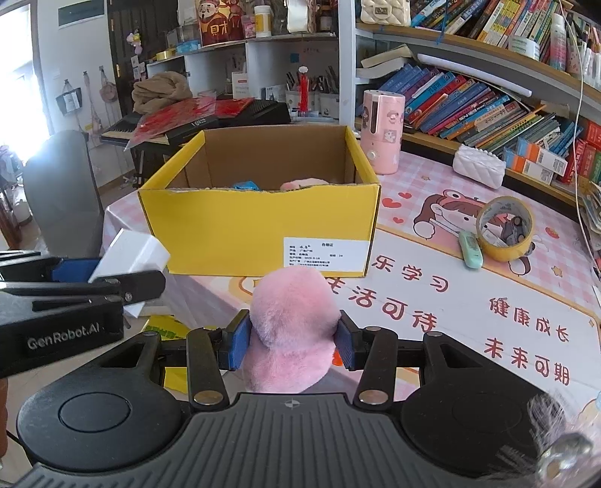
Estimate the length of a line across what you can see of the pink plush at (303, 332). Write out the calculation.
Actual size ~ 3.6 cm
Opposite edges: (252, 325), (333, 337)
Apparent size = sqrt((333 - 252)**2 + (337 - 325)**2) = 82 px
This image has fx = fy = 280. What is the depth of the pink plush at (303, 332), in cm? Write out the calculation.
Distance = focal length * actual size / apparent size = 280 * 3.6 / 82 = 12.3 cm
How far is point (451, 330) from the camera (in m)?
0.249
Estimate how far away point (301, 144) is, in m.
0.424
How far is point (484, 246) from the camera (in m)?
0.315
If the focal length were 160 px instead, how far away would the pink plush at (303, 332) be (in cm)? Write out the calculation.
Distance = focal length * actual size / apparent size = 160 * 3.6 / 82 = 7.0 cm
